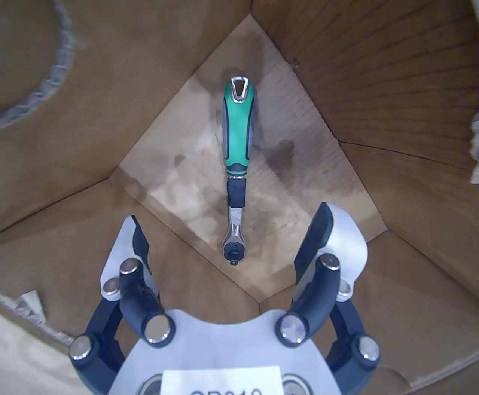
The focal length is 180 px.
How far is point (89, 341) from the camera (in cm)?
6.1
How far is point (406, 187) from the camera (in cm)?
13.3
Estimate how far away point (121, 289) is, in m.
0.071
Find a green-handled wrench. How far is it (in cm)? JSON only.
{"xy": [238, 102], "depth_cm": 15.5}
